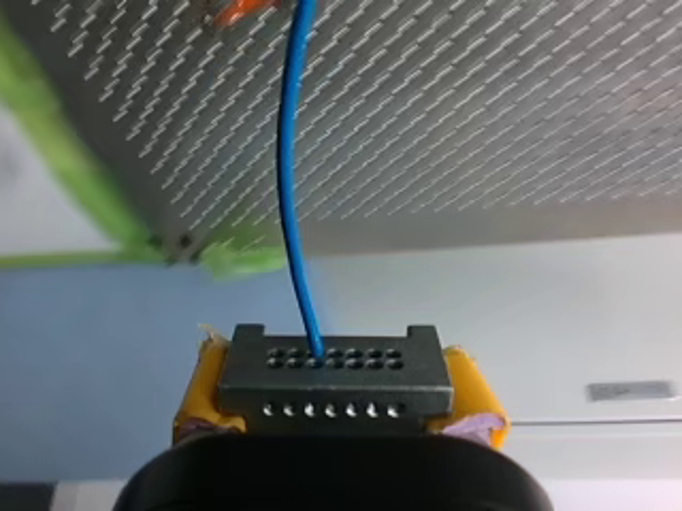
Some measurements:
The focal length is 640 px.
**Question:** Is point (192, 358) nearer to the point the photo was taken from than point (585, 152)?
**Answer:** No

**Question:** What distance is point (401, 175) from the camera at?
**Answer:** 19.0 inches

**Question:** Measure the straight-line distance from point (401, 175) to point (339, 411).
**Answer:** 15.4 inches

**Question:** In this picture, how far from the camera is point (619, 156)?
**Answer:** 18.2 inches

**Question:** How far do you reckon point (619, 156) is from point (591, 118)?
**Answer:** 1.9 inches

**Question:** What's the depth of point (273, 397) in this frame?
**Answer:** 4.1 inches

